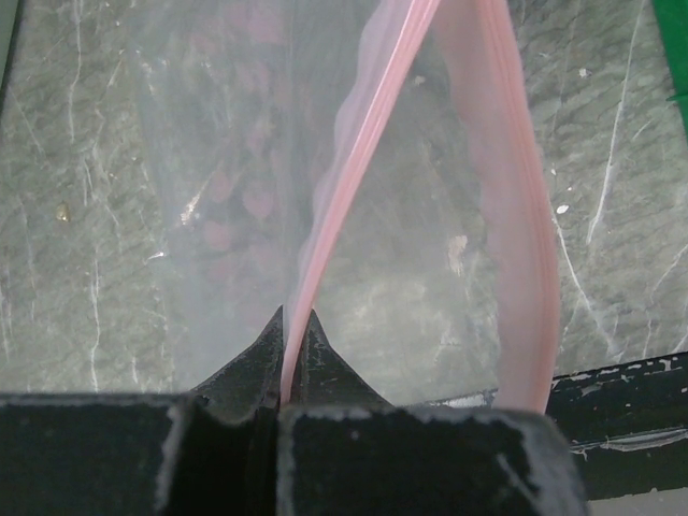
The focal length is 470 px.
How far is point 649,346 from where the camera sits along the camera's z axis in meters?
0.370

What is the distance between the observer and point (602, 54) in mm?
325

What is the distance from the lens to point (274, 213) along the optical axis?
0.379 metres

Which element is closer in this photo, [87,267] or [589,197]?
[589,197]

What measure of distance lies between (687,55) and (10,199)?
52.7 centimetres

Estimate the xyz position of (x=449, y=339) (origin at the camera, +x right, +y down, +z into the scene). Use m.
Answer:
(0.087, 0.067, 0.387)

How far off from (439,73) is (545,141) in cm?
9.1

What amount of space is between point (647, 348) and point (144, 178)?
1.404ft

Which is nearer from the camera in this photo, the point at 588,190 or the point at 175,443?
the point at 175,443

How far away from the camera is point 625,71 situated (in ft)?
1.068

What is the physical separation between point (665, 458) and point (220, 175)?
42.9cm

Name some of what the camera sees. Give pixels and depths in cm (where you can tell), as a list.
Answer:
- zip-top bag (218,161): 37.3 cm
- zipper (353,173)

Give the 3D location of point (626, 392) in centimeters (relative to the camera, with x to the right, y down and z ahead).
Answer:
(22.5, 10.8, 38.0)

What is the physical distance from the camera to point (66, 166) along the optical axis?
1.279 ft

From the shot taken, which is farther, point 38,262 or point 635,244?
point 38,262

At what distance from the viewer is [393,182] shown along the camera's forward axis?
36.2 centimetres

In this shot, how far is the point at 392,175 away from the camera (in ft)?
1.182

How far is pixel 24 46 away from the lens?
0.368 meters
